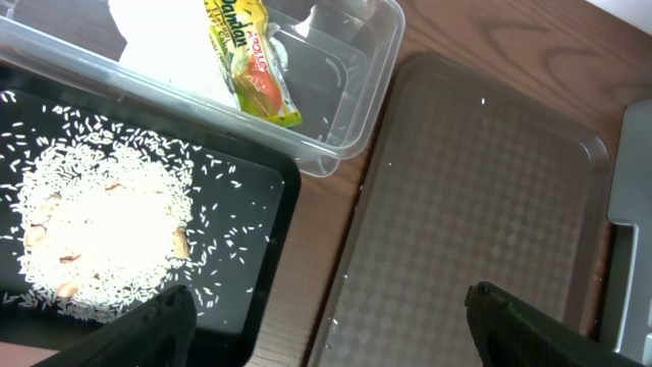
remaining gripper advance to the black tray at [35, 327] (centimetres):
11.3
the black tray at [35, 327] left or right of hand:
left
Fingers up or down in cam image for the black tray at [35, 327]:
down
